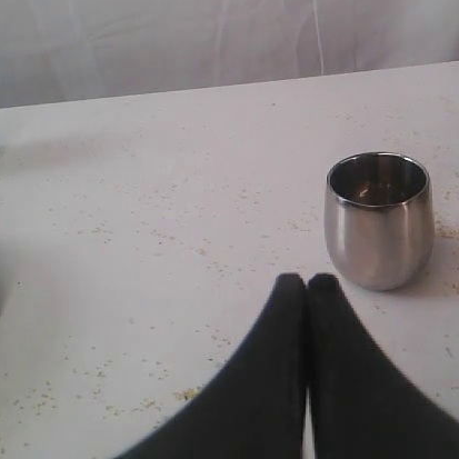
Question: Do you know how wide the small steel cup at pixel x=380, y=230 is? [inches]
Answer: 2.7in

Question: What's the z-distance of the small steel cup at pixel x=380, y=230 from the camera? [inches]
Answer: 13.2in

